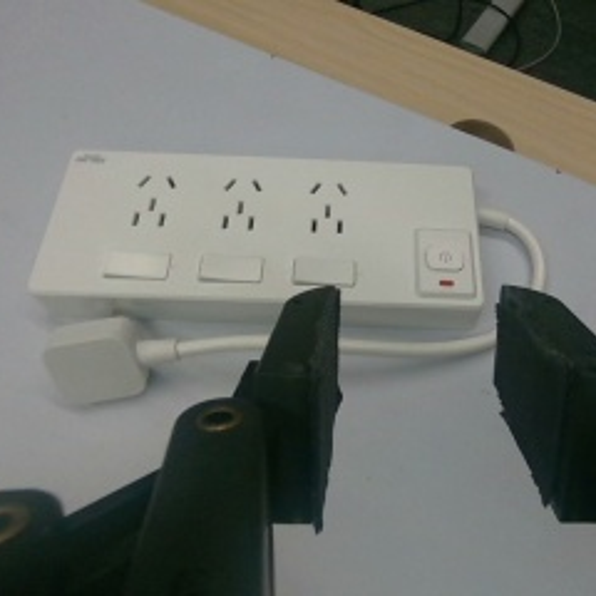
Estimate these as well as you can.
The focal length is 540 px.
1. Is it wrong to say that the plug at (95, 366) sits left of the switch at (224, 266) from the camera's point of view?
no
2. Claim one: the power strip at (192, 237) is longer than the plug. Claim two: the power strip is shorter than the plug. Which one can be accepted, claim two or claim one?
claim one
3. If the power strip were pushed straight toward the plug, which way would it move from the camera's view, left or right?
left
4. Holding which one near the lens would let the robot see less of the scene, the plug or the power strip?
the power strip
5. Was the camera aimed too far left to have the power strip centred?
no
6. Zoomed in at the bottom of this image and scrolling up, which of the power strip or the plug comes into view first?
the plug
